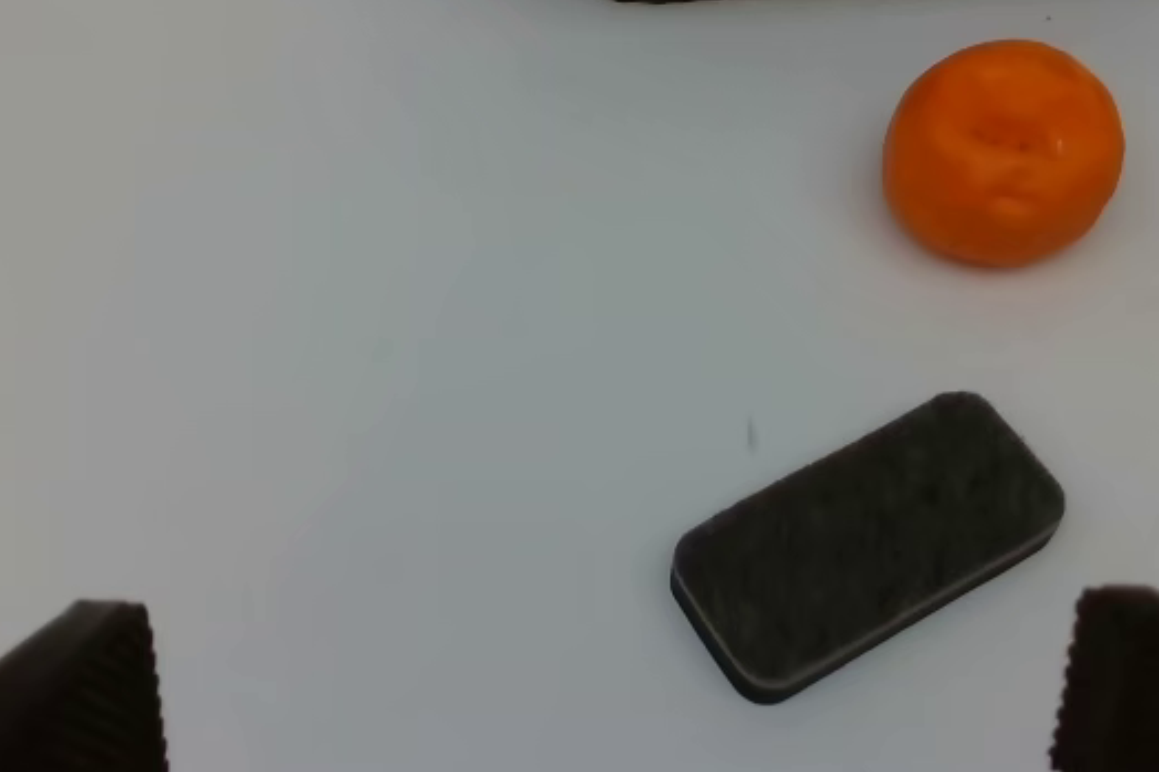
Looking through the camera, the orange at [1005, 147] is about 422 mm away.
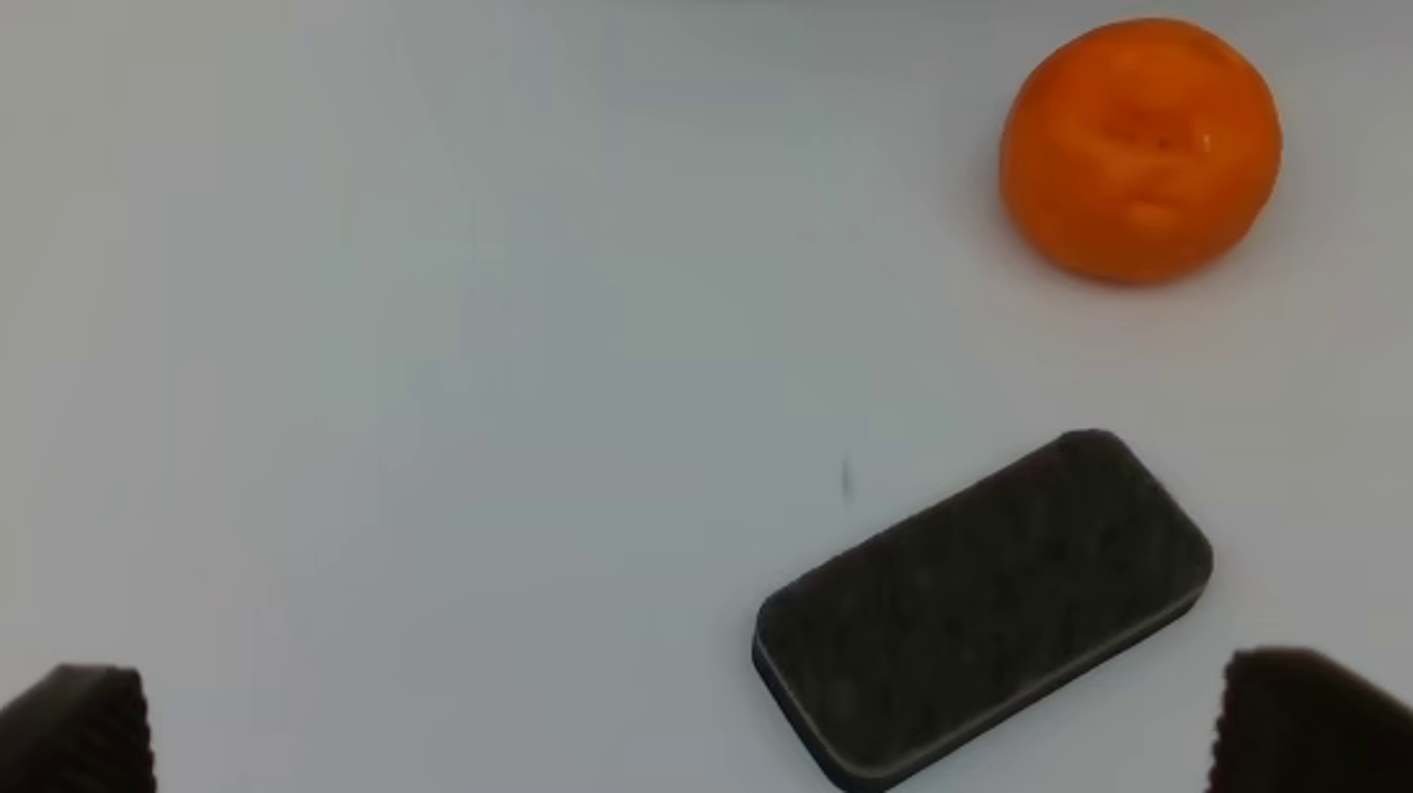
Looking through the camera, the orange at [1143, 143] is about 422 mm away.
